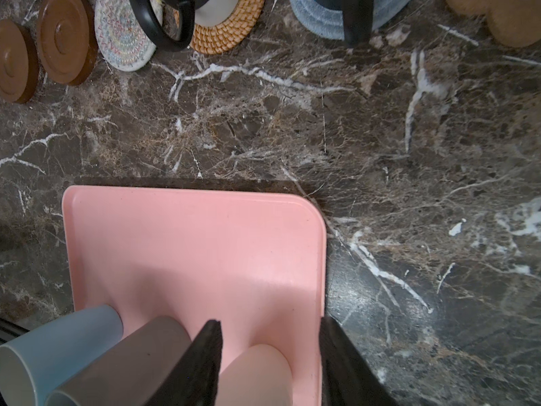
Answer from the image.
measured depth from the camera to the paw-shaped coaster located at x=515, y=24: 5.9 inches
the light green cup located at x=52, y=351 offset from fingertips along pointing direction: 3.9 inches
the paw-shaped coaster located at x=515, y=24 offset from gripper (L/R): Right 6.4 inches
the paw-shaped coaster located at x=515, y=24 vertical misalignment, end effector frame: Up 4.6 inches
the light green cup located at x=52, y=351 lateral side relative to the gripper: Left
